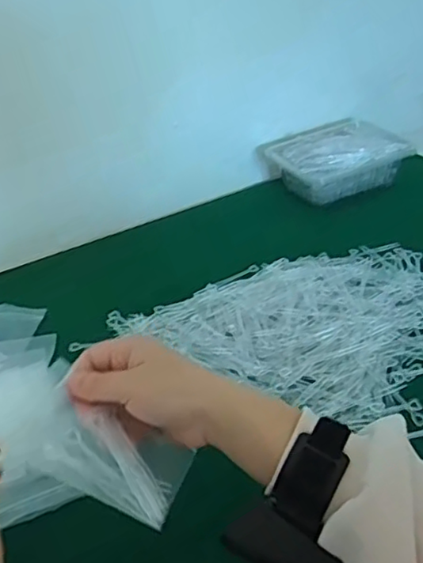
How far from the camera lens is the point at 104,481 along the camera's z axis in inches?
15.22

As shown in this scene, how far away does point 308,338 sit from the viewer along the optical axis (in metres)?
0.59

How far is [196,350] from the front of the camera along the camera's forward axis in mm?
596

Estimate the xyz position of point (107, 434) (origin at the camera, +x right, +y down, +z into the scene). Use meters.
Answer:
(-0.070, 0.103, 0.416)

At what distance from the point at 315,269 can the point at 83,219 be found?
0.41 m

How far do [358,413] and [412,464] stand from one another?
151 mm

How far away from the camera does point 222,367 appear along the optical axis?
579mm

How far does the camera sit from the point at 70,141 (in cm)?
88.8

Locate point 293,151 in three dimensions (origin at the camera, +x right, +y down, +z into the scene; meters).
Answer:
(0.110, -0.175, 0.821)

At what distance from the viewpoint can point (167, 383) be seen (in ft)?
1.35

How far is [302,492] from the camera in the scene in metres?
0.38

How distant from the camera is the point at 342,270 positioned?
678 mm

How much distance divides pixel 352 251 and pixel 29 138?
1.603 ft

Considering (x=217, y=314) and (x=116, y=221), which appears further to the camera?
(x=116, y=221)

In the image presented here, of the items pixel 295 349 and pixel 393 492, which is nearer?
pixel 393 492

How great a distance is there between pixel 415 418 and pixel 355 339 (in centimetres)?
9.6

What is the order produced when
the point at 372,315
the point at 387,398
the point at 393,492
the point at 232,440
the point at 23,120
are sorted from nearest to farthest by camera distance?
the point at 393,492 → the point at 232,440 → the point at 387,398 → the point at 372,315 → the point at 23,120

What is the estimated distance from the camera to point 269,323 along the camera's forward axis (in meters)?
0.61

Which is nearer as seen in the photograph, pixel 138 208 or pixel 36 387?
pixel 36 387

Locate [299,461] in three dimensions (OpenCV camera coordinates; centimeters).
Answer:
(5.6, 11.3, 38.6)

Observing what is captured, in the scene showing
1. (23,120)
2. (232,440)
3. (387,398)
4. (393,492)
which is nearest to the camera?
(393,492)

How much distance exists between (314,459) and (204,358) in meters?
0.22

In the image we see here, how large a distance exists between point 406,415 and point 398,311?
127mm
